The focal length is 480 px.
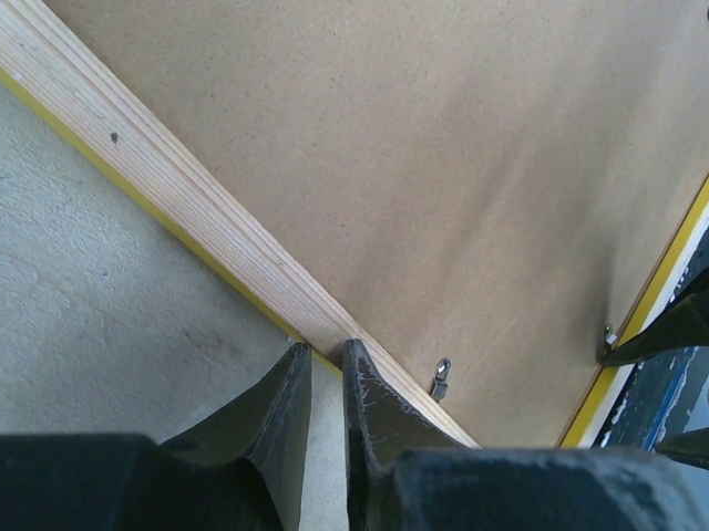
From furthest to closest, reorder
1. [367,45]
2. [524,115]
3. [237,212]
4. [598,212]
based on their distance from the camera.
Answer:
1. [598,212]
2. [524,115]
3. [367,45]
4. [237,212]

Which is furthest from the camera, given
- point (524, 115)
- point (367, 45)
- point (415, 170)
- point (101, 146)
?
point (524, 115)

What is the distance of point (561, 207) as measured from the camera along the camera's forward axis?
23.0 cm

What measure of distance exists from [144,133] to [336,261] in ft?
0.23

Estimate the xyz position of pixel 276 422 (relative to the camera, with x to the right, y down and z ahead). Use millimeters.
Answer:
(-14, 27, 82)

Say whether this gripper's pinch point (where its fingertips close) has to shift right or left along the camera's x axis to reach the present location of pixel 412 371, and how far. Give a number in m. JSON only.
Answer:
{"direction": "right", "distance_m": 0.031}

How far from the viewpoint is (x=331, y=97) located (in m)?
0.15

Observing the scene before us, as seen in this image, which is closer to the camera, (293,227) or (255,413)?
(255,413)

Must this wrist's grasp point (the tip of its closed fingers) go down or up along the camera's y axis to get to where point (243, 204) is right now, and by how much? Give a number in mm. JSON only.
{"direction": "up", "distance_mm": 44}

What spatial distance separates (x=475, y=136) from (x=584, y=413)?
182 millimetres

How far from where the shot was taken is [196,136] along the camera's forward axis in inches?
5.07

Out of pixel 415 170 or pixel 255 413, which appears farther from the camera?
pixel 415 170

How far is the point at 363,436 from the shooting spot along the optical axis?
75 mm

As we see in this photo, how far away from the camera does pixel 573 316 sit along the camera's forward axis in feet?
0.83

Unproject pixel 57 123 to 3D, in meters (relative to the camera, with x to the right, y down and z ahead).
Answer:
(-0.068, -0.033, 0.108)

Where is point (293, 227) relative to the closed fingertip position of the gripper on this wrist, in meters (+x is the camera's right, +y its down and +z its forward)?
(-0.011, -0.038, 0.003)

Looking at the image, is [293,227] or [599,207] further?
[599,207]

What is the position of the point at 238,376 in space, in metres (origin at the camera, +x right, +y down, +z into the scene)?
(-0.037, 0.036, 0.151)

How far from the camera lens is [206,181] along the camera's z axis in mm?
128

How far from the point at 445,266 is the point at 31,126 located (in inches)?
5.61

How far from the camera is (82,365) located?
0.12 meters

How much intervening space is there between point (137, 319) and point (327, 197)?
0.07m

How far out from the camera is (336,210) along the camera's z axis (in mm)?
158

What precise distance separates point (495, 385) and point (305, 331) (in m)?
0.12

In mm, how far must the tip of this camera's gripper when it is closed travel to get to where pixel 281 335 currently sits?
19

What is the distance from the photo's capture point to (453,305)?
19.8 cm

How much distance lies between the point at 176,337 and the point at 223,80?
0.243 ft
